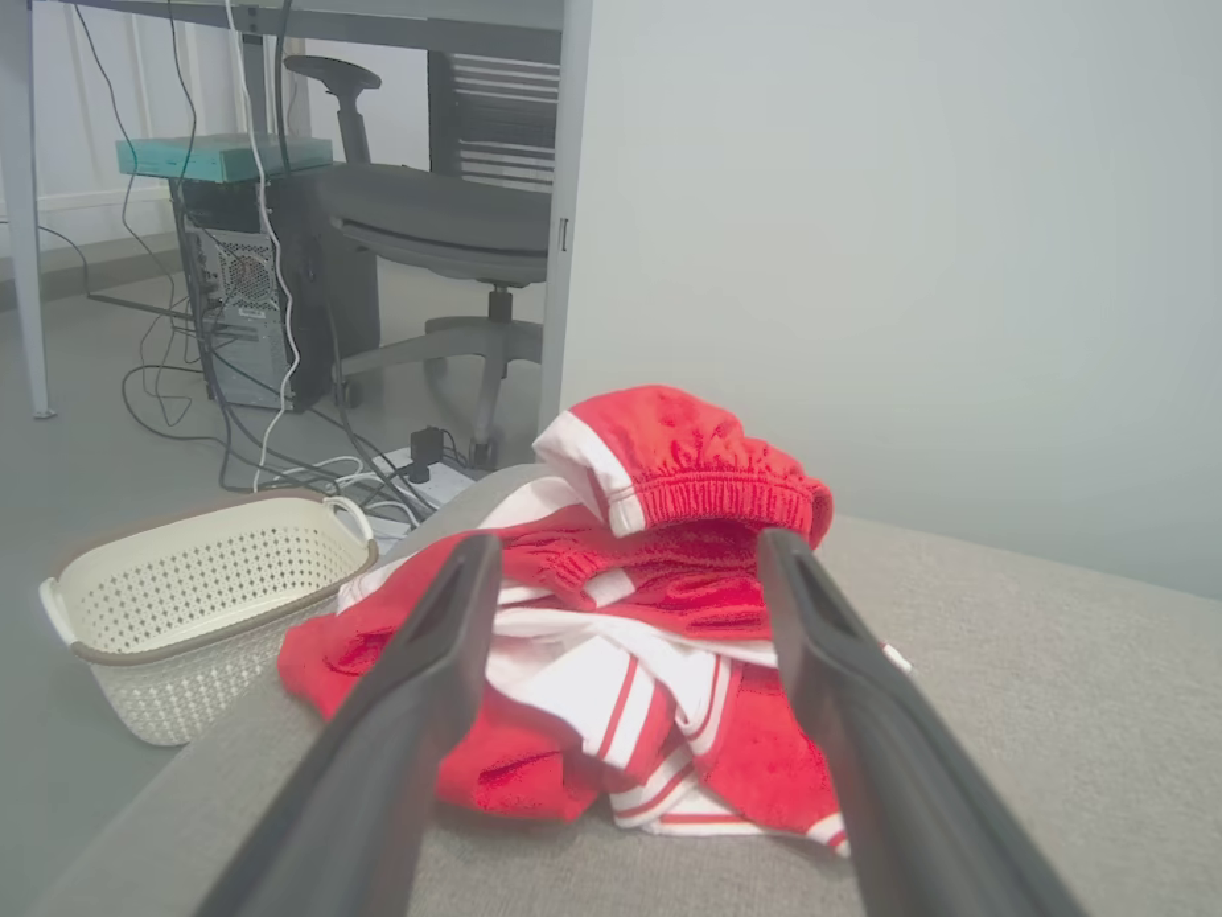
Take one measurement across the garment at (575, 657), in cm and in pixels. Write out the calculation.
Actual size ~ 15.3 cm
Edge pixels: (556, 818), (606, 395)
Apparent size = sqrt((606 - 556)**2 + (818 - 395)**2) = 426 px
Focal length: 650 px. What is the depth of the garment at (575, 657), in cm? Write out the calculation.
Depth = focal length * actual size / apparent size = 650 * 15.3 / 426 = 23.3 cm
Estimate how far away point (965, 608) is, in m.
0.39
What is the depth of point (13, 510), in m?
1.01
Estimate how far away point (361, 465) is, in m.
1.23
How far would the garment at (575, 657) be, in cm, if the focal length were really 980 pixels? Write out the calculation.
Depth = focal length * actual size / apparent size = 980 * 15.3 / 426 = 35.2 cm
